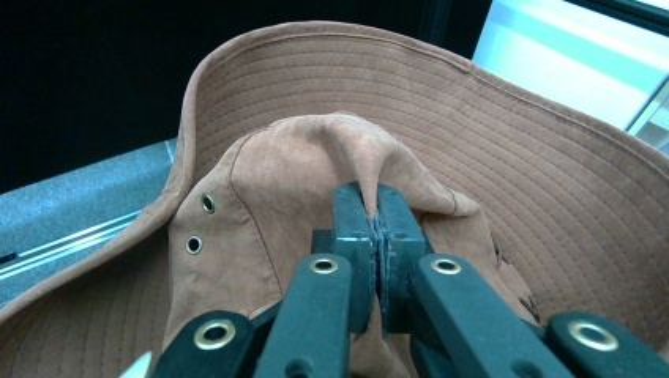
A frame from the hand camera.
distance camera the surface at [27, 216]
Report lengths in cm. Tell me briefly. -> It's about 126.8 centimetres away.
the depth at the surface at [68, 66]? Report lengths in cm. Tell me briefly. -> That's 100.2 centimetres.
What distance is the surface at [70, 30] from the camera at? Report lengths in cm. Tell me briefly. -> The depth is 94.6 centimetres.
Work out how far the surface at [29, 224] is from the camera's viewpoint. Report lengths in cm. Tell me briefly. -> Looks like 124.4 centimetres.
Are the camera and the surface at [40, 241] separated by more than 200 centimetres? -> no
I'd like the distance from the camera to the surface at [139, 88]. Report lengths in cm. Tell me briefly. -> Maybe 115.3 centimetres.
